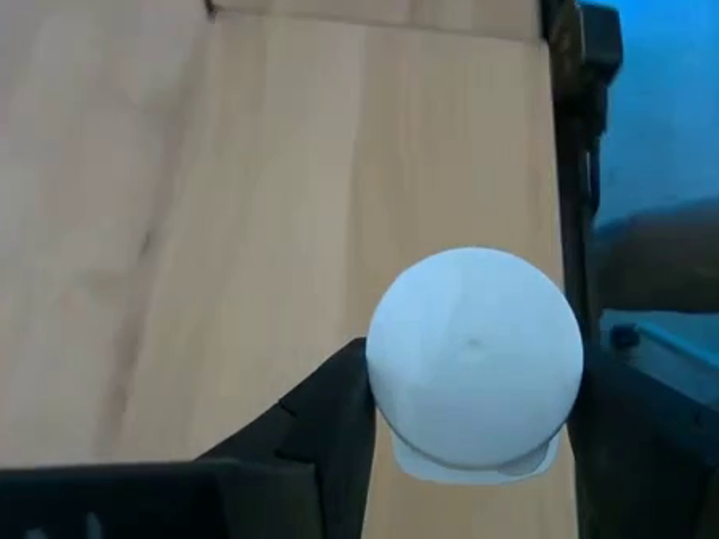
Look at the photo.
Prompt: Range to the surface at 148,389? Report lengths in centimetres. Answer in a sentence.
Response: Judging by eye, the surface at 148,389 is 24.0 cm from the camera.

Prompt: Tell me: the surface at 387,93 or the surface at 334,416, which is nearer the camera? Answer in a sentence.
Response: Of the two, the surface at 387,93 and the surface at 334,416, the one nearest the camera is the surface at 334,416.

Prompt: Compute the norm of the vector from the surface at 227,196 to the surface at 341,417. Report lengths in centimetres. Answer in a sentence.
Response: Going straight from the surface at 227,196 to the surface at 341,417 covers 21.7 cm.

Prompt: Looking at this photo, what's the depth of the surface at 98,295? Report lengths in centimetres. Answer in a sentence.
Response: In camera coordinates, the surface at 98,295 has a depth of 30.1 cm.

